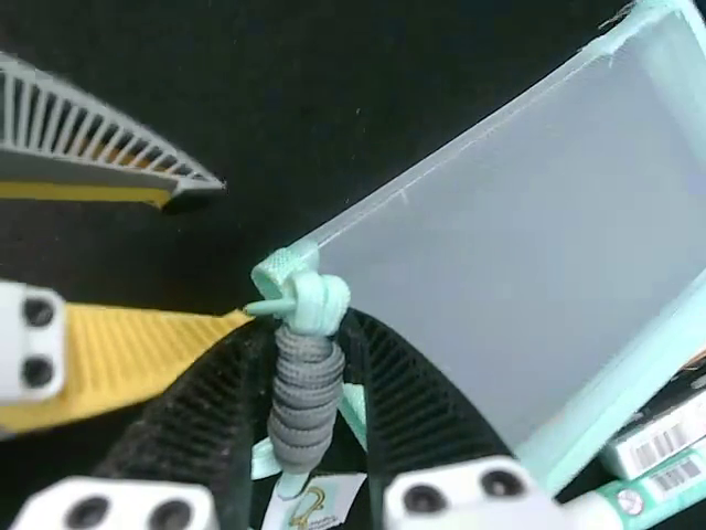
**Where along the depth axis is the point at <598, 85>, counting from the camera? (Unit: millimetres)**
235 mm.

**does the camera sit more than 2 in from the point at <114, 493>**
Yes.

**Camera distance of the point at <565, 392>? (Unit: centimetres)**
21.8 cm.

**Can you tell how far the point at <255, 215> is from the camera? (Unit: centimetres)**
19.6 cm.

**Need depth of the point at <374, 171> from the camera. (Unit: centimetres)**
20.7 cm.

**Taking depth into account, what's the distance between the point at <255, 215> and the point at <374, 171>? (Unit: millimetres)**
52 mm.

